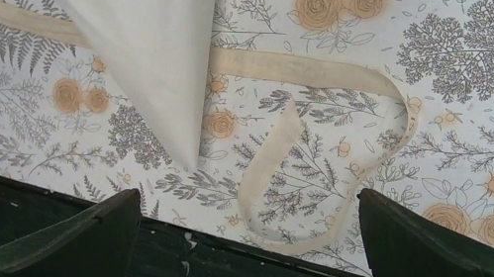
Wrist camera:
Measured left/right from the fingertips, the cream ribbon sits 2 centimetres to the right.
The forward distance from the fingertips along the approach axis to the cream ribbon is 21 centimetres.
